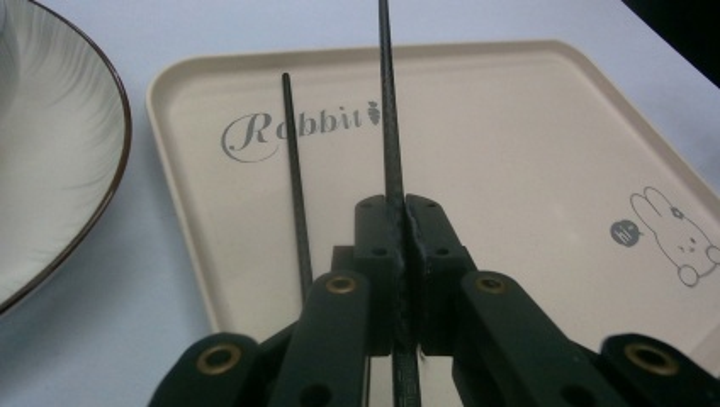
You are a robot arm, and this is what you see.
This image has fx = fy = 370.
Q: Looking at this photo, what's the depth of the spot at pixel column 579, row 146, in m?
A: 0.288
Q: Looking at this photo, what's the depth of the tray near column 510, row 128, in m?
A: 0.271
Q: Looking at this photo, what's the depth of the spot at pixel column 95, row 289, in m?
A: 0.142
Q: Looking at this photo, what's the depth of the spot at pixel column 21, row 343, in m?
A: 0.127
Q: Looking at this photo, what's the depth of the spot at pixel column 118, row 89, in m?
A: 0.153
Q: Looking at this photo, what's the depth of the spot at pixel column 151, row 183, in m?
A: 0.170
